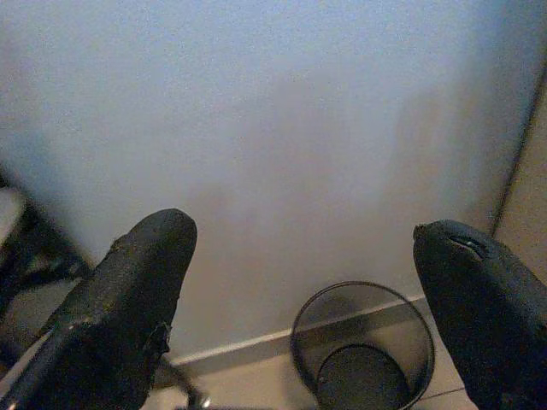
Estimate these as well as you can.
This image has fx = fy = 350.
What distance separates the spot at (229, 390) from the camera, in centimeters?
Around 83.5 centimeters

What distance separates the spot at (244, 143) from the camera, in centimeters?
Around 48.4 centimeters

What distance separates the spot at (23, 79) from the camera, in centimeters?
Around 37.9 centimeters

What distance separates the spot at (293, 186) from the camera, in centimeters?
Around 55.0 centimeters

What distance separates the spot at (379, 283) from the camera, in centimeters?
Around 77.5 centimeters

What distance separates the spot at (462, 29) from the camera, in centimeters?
Around 45.1 centimeters

